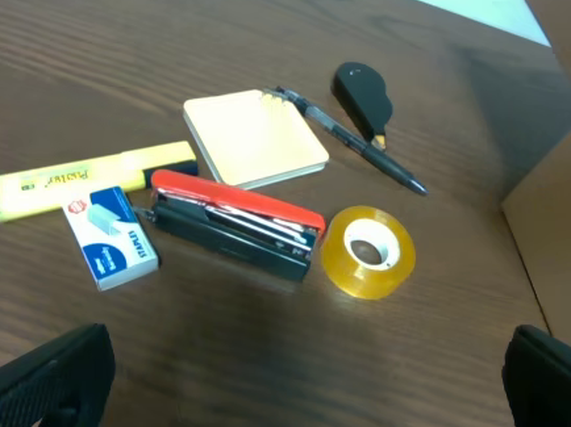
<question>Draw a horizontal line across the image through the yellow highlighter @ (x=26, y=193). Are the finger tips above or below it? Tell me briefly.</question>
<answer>In the image, the finger tips are below the yellow highlighter @ (x=26, y=193).</answer>
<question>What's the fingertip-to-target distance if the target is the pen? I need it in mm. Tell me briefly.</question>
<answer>I estimate 244 millimetres.</answer>
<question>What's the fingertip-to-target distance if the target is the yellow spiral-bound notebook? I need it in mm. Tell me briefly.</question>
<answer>I estimate 212 millimetres.</answer>
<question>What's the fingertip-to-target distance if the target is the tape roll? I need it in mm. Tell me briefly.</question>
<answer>I estimate 174 millimetres.</answer>
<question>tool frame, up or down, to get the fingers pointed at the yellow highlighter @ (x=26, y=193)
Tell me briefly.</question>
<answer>Shift down.</answer>
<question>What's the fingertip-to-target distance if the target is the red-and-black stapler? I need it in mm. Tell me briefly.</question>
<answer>I estimate 151 millimetres.</answer>
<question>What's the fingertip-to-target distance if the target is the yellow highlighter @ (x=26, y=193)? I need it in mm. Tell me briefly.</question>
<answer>I estimate 196 millimetres.</answer>
